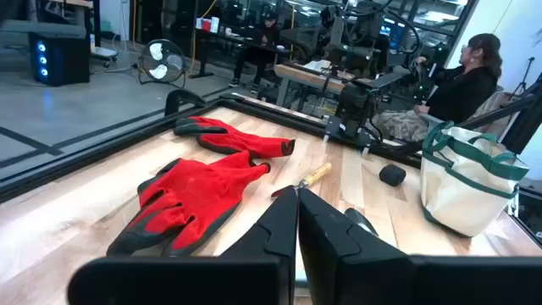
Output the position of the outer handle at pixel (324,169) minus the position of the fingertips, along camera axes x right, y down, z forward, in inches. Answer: (3.5, 0.3, 16.3)
